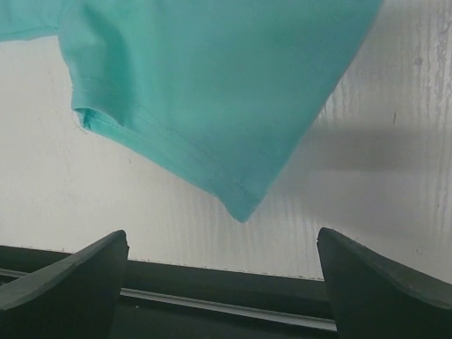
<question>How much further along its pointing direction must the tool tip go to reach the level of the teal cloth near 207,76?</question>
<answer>about 8.0 centimeters</answer>
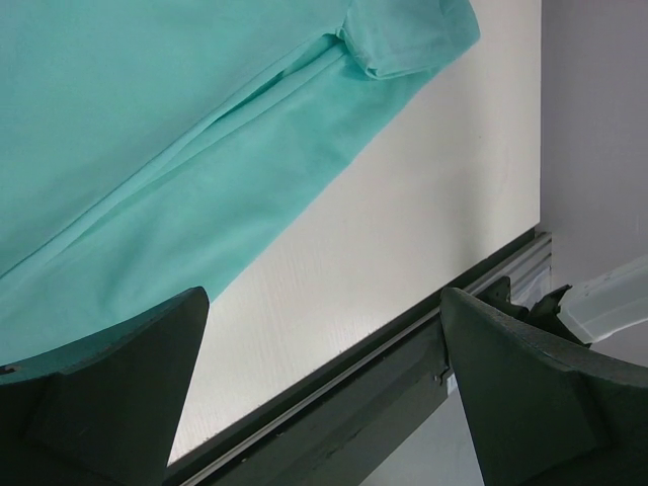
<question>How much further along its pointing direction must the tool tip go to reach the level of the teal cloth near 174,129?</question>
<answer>about 15.4 centimeters</answer>
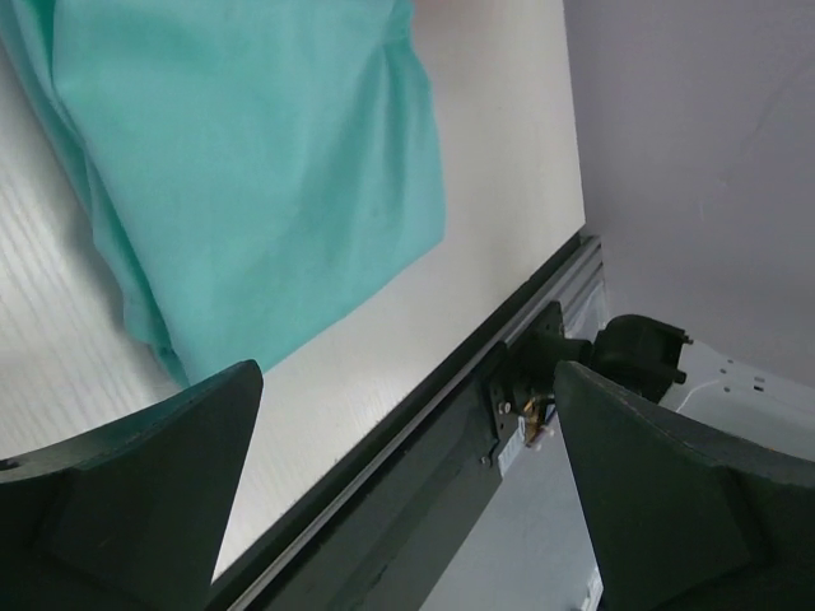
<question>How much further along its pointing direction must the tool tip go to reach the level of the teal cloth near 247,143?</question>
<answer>about 12.8 centimeters</answer>
